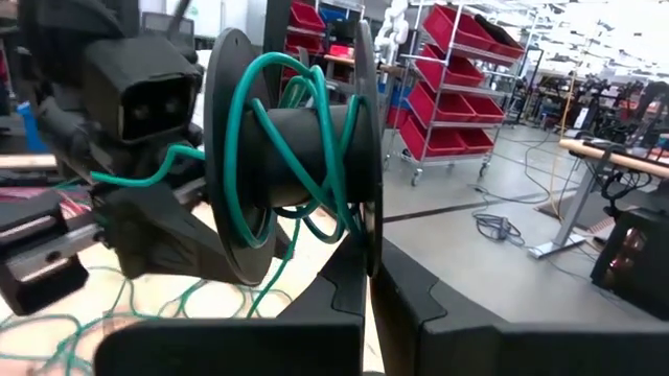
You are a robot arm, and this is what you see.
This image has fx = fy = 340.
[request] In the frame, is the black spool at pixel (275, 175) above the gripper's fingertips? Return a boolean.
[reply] True.
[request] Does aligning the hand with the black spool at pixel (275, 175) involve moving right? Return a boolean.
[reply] false
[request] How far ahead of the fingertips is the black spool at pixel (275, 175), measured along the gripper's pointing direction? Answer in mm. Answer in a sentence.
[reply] Only counting the approach direction, the black spool at pixel (275, 175) is forward of the fingertip plane by 7 mm.
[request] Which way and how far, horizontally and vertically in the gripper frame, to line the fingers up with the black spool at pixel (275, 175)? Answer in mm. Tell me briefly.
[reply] Shift 30 mm to the left and 22 mm up.
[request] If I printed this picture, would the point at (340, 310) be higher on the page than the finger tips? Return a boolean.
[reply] False.
